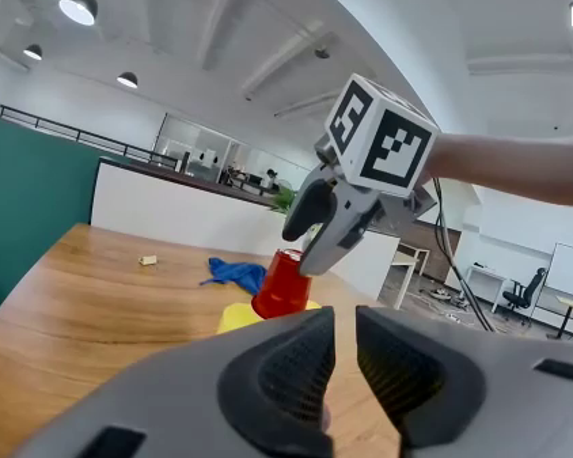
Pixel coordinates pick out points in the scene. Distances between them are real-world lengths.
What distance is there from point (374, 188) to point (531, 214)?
503.9 centimetres

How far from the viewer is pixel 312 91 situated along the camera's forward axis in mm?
3814

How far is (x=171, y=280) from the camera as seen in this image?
0.517 meters

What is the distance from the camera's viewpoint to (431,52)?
1122 mm

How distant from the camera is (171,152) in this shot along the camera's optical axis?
16.635 ft

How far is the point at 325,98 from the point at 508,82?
336.1 centimetres

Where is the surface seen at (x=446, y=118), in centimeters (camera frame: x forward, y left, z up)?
(149.1, -158.9, 114.6)

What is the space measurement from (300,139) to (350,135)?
6076mm

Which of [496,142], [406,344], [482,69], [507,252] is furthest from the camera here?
[507,252]

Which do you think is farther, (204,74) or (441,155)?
(204,74)

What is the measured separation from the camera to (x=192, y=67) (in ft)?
13.506

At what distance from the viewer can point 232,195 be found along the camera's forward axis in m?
0.792

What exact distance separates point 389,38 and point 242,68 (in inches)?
158.26

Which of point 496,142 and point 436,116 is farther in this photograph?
point 436,116

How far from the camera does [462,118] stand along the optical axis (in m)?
1.686

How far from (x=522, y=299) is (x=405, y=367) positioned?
492.4 centimetres

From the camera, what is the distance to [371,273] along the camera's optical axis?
4.462 ft

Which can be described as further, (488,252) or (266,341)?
(488,252)

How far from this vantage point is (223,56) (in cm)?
354.6

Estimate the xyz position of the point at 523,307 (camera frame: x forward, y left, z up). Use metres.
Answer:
(2.140, -4.327, -1.728)

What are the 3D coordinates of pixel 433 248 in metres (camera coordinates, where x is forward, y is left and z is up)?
(4.012, -3.432, -0.531)

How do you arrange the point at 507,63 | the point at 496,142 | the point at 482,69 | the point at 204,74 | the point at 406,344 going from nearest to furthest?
the point at 406,344 → the point at 496,142 → the point at 507,63 → the point at 482,69 → the point at 204,74

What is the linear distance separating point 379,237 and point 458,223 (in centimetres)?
394.3
